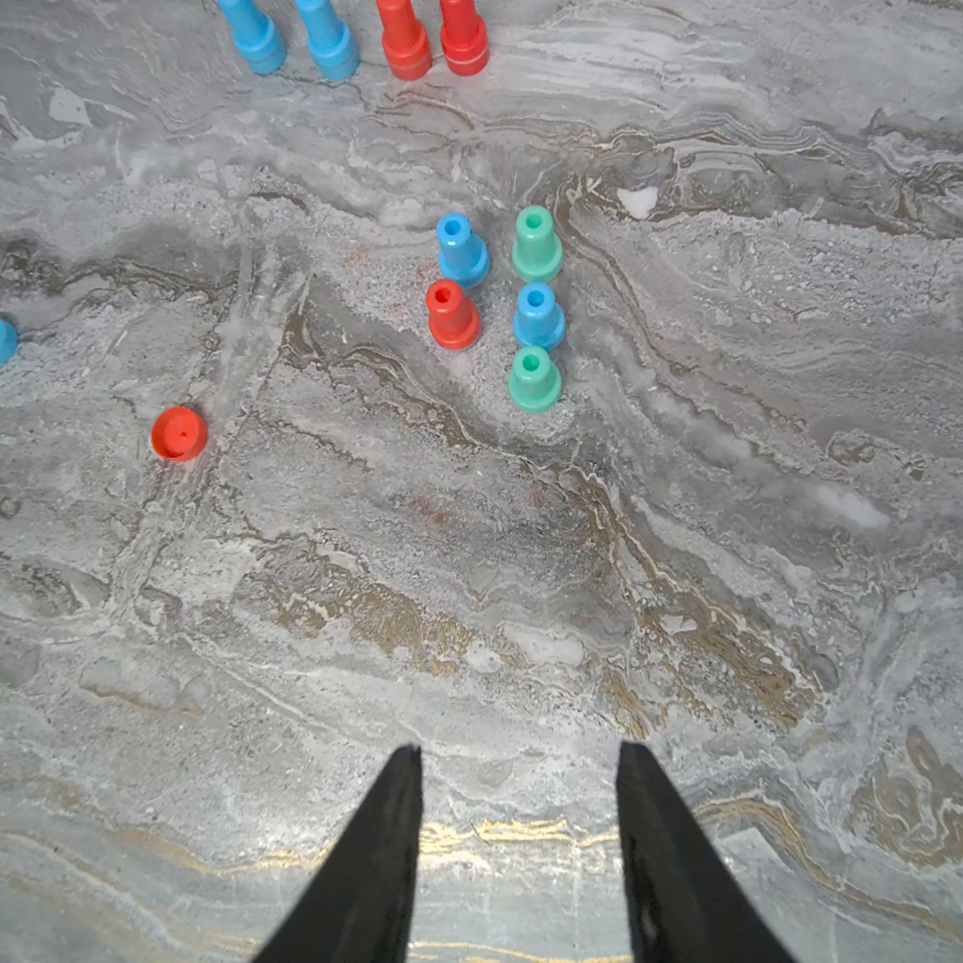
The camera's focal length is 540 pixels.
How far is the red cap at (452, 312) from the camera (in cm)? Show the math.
Physical span ≈ 3.3 cm
Endpoints: (446, 279), (460, 350)
Span in the image = √((460 - 446)² + (350 - 279)²) = 72 px
Distance from the camera = focal length × physical span / span in the image = 540 × 3.3 / 72 = 24.8 cm
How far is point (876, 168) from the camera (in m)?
0.281
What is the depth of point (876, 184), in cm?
27.9
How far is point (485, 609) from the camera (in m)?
0.259
